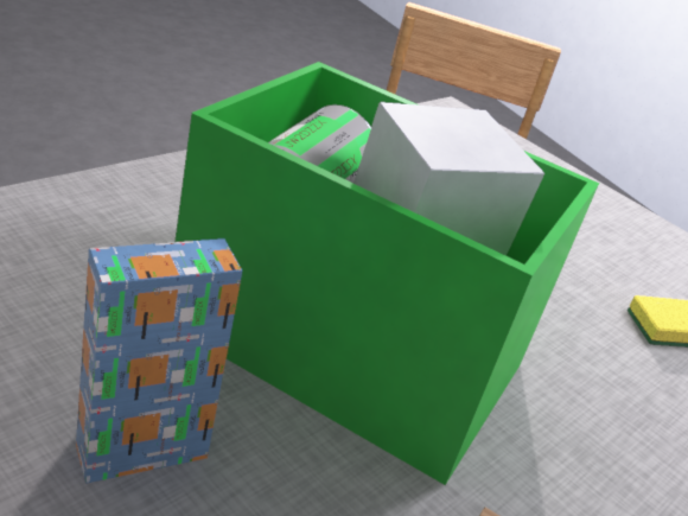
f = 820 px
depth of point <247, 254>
69.6 cm
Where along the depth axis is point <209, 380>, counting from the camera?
61.0 cm
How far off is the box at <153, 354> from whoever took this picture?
57.1 cm
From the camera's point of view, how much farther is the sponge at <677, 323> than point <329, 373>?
23.0 cm
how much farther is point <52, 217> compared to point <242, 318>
15.5 cm
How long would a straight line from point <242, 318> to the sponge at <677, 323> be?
51.6 cm
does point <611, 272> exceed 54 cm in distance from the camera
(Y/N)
Y
